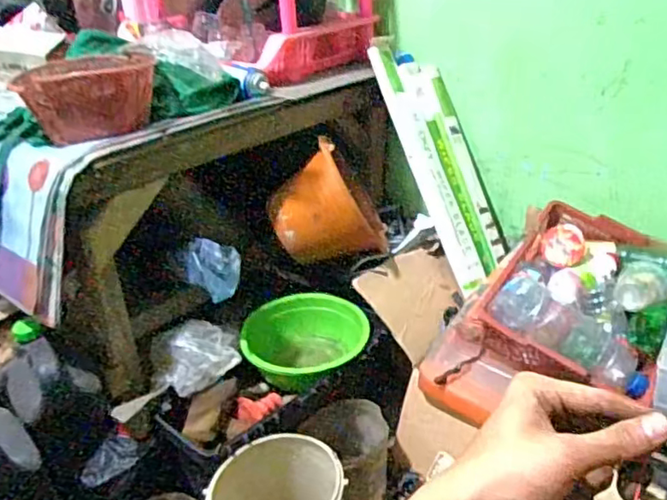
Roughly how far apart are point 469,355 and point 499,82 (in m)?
0.523

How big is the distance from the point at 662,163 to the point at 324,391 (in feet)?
2.249

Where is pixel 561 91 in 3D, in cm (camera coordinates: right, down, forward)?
(41.4, -28.7, 101.1)

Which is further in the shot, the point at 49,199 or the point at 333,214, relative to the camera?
the point at 333,214

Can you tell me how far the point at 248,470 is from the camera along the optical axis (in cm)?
85.6

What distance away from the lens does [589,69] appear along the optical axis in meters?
0.959

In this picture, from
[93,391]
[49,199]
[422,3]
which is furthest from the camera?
[422,3]

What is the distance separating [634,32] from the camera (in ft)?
2.918

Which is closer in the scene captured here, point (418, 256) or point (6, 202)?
point (6, 202)

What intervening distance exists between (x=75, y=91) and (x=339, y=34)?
1.721 feet

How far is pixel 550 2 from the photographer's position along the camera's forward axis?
97.0cm

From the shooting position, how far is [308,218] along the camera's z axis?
1.043 meters

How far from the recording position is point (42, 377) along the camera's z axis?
835 mm

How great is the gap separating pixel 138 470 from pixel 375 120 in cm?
76.6

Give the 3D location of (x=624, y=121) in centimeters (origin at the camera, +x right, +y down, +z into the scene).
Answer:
(50.2, -22.1, 95.5)

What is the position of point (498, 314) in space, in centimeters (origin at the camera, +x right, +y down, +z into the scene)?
(25.0, 9.6, 86.6)

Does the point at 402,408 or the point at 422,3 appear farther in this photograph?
the point at 422,3

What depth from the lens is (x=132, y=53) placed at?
0.946 metres

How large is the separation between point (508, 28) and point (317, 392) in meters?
0.735

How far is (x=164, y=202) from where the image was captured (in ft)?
3.060

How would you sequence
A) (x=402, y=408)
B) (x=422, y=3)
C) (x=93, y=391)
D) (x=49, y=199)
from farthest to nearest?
(x=422, y=3) → (x=402, y=408) → (x=93, y=391) → (x=49, y=199)

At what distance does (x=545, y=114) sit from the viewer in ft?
3.435

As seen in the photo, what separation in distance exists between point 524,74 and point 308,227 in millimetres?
495
